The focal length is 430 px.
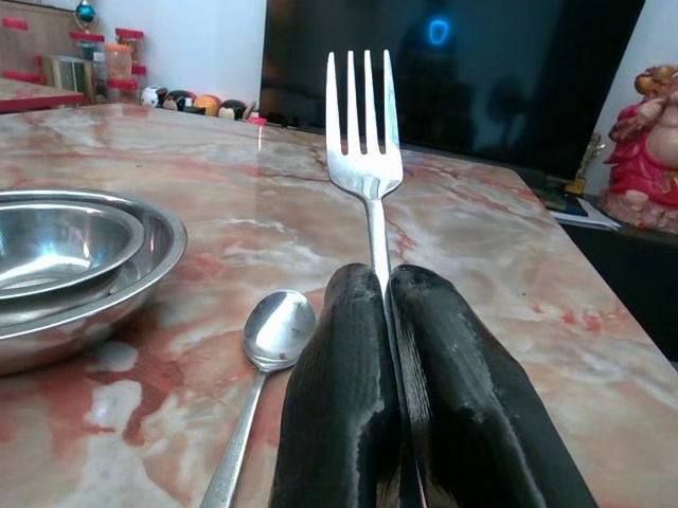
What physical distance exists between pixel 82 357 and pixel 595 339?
330 mm

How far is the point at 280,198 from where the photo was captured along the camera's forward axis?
48.6 cm

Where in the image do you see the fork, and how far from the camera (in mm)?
(367, 158), 133 mm

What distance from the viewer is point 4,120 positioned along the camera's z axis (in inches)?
25.94

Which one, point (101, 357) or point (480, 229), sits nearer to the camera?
point (101, 357)

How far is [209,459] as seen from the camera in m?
0.176

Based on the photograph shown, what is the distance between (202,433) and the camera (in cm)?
18.8

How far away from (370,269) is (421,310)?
0.082 ft

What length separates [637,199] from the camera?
1.221 m

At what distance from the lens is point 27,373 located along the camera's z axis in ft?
0.666

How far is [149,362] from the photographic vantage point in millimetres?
222

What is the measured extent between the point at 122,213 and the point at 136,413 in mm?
136

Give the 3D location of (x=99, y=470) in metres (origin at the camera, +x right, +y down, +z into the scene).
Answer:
(-0.094, 0.087, 0.167)

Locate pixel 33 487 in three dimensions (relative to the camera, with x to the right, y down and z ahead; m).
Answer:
(-0.114, 0.088, 0.159)

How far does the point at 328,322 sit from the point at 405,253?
0.329 metres

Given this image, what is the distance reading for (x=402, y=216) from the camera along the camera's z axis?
0.487 metres

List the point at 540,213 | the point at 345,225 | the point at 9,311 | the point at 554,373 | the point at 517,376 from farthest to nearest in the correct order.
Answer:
the point at 540,213, the point at 345,225, the point at 554,373, the point at 9,311, the point at 517,376

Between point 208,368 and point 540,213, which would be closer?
point 208,368
